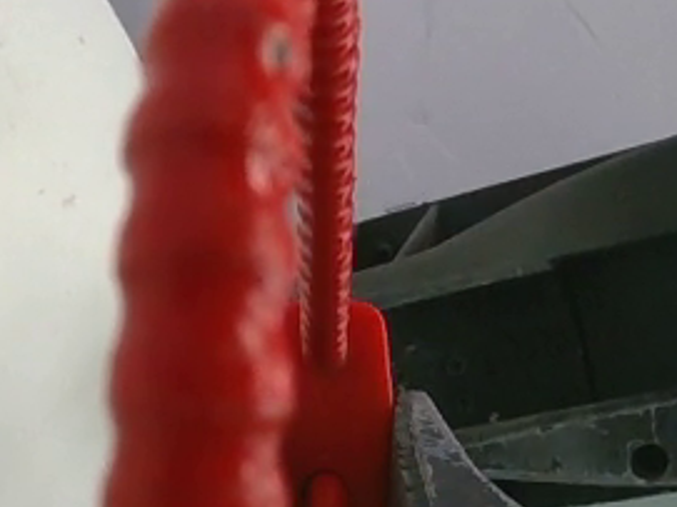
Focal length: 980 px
is the surface at x=395, y=433 more distant from the lens than the surface at x=605, y=448
True or false?
False.

Which one is closer to the lens, the surface at x=593, y=228 or the surface at x=11, y=485, in this image?
The surface at x=593, y=228.

please estimate depth for the surface at x=360, y=428
A rough figure will do.
5 inches.

Is the surface at x=548, y=278 less than 4 inches out from the lens? True or false?
False.

How distant is the surface at x=395, y=433 from the surface at x=548, y=278? A rough figure will do.
4 inches.

Find the distance between the surface at x=605, y=275 and the camera. A rough figure will do.
9 inches.

